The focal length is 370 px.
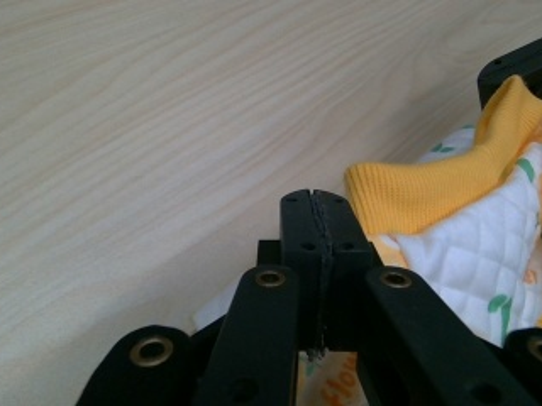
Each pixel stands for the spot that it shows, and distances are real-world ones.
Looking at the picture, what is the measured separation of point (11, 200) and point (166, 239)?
6.8cm

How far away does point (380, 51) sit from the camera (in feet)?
0.905

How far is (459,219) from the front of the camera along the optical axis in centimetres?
9.8

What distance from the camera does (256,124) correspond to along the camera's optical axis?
0.212 meters

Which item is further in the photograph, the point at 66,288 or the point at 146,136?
the point at 146,136

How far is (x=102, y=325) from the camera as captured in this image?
0.471 feet

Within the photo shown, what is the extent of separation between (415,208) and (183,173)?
0.121 meters

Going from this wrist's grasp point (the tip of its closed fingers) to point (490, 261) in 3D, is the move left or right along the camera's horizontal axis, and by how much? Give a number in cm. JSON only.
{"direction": "right", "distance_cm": 4.7}

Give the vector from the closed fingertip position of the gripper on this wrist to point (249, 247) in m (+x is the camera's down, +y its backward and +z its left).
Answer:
(0.013, -0.059, 0.022)

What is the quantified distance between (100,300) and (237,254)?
5.9 cm

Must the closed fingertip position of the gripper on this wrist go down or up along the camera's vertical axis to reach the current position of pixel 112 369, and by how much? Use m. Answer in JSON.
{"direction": "down", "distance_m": 0.017}

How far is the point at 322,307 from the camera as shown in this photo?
7.7cm

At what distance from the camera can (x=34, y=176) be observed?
0.167 metres

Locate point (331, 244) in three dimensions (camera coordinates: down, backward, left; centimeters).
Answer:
(0.9, -7.8, -1.3)

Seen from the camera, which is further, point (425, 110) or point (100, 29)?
point (425, 110)

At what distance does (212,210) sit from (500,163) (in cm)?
12.1

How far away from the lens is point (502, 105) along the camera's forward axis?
0.140 m

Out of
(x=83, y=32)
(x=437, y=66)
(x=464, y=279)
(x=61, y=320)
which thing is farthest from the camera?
(x=437, y=66)

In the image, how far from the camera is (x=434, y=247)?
9.4 cm

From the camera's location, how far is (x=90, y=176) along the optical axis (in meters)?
0.173

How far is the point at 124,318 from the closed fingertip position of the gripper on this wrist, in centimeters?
8.7

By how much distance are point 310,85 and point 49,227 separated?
169mm

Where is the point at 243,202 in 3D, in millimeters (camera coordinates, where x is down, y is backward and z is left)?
(0, -184, 14)

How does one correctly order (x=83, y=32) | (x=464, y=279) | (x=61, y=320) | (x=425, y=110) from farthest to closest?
(x=425, y=110)
(x=83, y=32)
(x=61, y=320)
(x=464, y=279)

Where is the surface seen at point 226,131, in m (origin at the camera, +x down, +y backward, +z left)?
(-0.040, -0.205, 0.025)

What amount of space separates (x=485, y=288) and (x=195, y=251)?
0.115 m
